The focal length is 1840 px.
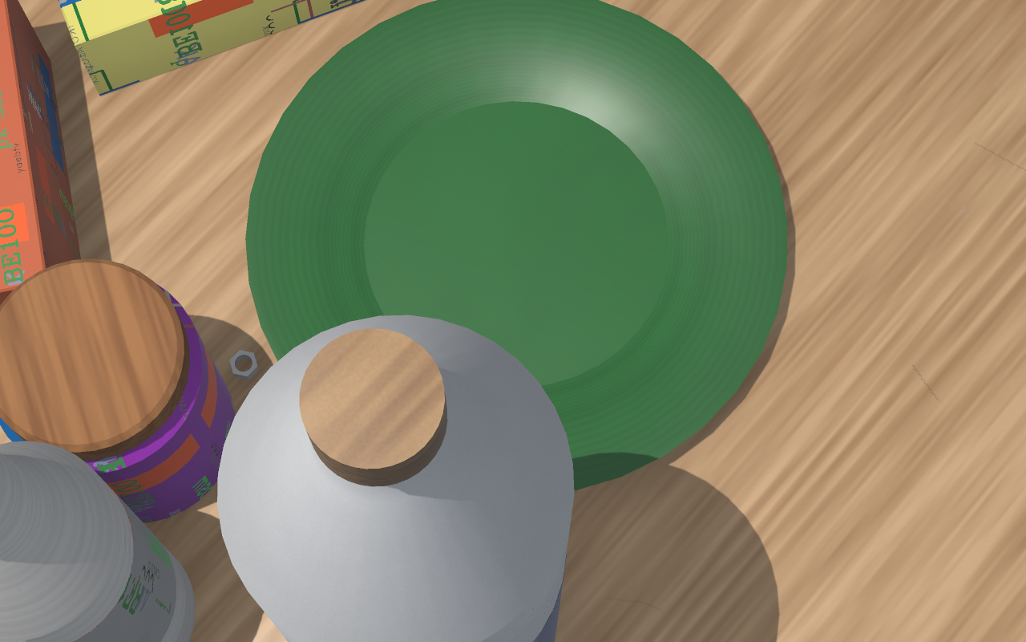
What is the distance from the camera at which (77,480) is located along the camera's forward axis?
536mm

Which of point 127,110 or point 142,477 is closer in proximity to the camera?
point 142,477

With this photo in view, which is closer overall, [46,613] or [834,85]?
[46,613]

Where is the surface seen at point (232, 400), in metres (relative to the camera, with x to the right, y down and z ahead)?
(-0.107, 0.030, 0.701)

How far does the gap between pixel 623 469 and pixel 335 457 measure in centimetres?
31.3

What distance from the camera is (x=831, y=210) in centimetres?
72.5

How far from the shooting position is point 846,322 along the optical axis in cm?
71.0

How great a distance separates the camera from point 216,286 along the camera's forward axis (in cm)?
71.6

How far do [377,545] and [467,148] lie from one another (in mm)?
342

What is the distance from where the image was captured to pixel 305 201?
714 millimetres

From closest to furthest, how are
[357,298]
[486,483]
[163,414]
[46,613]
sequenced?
1. [486,483]
2. [46,613]
3. [163,414]
4. [357,298]

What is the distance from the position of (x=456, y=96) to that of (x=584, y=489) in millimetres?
166

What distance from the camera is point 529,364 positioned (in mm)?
701

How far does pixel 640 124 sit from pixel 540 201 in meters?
0.050

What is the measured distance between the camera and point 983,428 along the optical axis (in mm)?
697

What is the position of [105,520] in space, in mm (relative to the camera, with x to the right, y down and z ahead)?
(-120, 58, 540)

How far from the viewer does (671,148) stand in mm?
724
